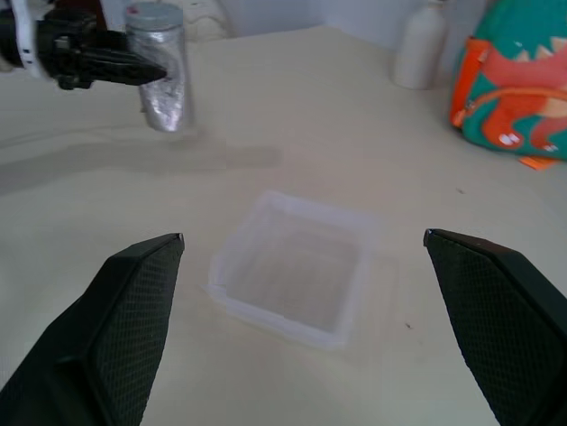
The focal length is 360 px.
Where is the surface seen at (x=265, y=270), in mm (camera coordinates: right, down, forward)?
(-15, 48, 297)

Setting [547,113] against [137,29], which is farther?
[547,113]

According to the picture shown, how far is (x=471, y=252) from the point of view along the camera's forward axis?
82mm

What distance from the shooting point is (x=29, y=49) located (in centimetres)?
29.3

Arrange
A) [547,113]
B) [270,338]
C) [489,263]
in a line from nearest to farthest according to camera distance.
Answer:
1. [489,263]
2. [270,338]
3. [547,113]

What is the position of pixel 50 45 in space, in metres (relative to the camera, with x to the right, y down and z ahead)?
(-0.200, -0.144, 0.297)

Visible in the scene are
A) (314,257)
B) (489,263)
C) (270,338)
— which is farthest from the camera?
(314,257)

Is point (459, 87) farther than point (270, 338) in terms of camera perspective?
Yes

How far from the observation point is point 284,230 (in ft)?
1.10

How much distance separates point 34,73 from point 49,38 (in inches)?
1.44

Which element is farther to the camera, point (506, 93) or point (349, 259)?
point (506, 93)

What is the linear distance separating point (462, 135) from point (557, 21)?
0.526ft

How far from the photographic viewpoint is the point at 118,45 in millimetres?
332

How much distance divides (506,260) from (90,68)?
356mm

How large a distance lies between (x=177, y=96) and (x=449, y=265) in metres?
0.34

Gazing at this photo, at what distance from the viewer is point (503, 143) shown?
45.7 centimetres

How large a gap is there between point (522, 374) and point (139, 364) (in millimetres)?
73

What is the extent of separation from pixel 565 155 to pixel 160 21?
50.7 cm

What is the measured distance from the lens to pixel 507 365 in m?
0.07

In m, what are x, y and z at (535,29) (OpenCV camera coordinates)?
(0.297, -0.216, 0.416)

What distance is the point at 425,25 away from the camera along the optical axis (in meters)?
0.57

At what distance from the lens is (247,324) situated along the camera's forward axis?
0.26 metres

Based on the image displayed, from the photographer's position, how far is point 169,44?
0.32m
